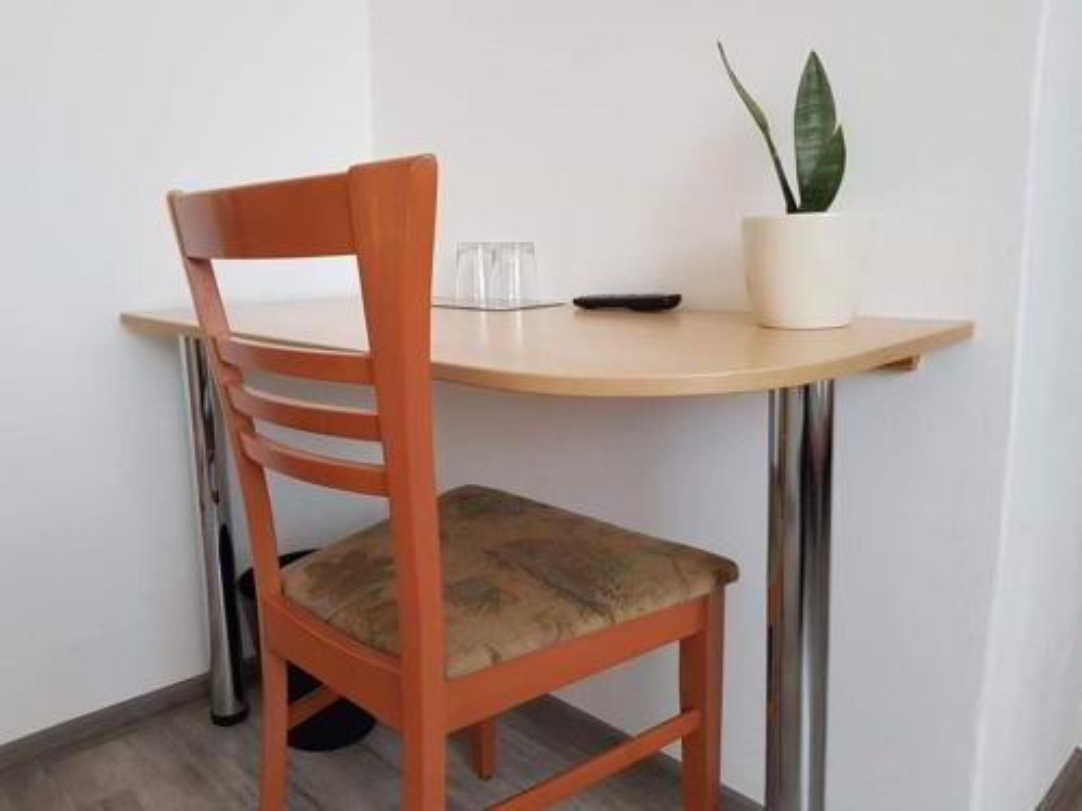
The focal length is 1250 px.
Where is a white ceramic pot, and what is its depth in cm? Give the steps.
Location: (806, 269)
Edge pixels: (747, 288), (871, 245)
Apparent size = √((871 − 747)² + (288 − 245)²) = 131 px
Actual size ≈ 14.7 cm
Depth = focal length × actual size ÷ apparent size = 1250 × 14.7 ÷ 131 = 140.3 cm
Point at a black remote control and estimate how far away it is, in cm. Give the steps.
Location: (630, 301)
Edge pixels: (574, 301), (678, 301)
Apparent size = 678 − 574 = 104 px
Actual size ≈ 14.0 cm
Depth = focal length × actual size ÷ apparent size = 1250 × 14.0 ÷ 104 = 168.3 cm
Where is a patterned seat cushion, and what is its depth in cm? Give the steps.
Location: (507, 578)
Edge pixels: (286, 587), (736, 569)
Apparent size = √((736 − 286)² + (587 − 569)²) = 450 px
Actual size ≈ 51.9 cm
Depth = focal length × actual size ÷ apparent size = 1250 × 51.9 ÷ 450 = 144.2 cm
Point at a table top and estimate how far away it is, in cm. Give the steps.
Location: (596, 344)
Edge pixels: (122, 318), (966, 338)
Apparent size = √((966 − 122)² + (338 − 318)²) = 844 px
Actual size ≈ 89.2 cm
Depth = focal length × actual size ÷ apparent size = 1250 × 89.2 ÷ 844 = 132.1 cm
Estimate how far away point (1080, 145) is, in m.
1.498
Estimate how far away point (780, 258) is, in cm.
140.8
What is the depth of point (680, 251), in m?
1.742
